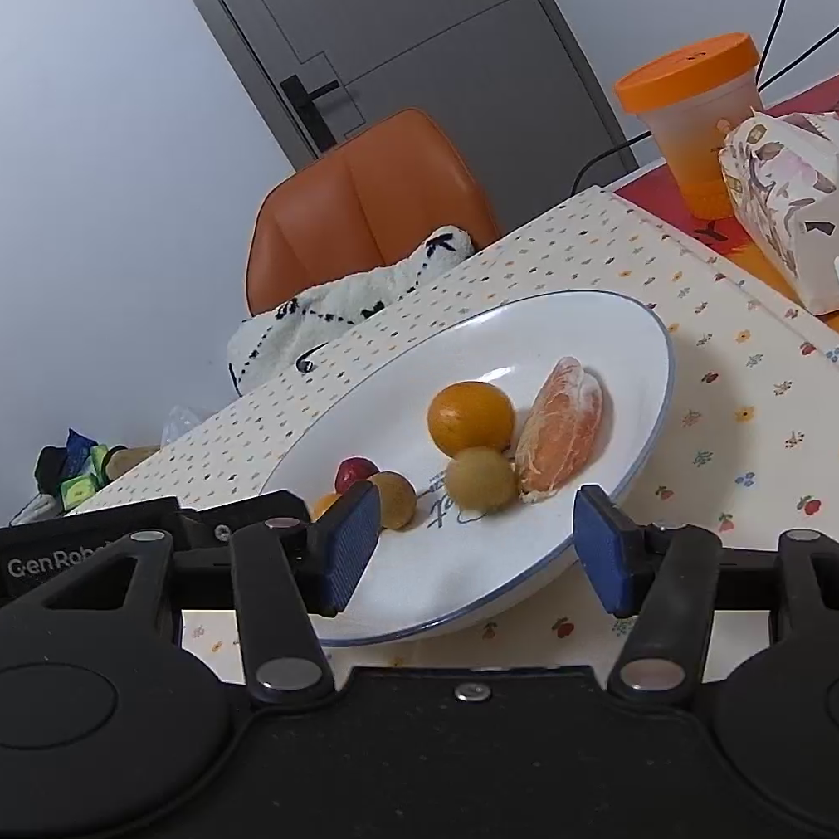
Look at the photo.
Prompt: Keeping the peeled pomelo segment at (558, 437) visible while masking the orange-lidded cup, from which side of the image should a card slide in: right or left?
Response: right

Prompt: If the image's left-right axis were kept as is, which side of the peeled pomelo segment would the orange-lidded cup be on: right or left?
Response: right

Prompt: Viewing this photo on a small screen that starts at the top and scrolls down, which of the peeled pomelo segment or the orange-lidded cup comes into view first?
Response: the orange-lidded cup

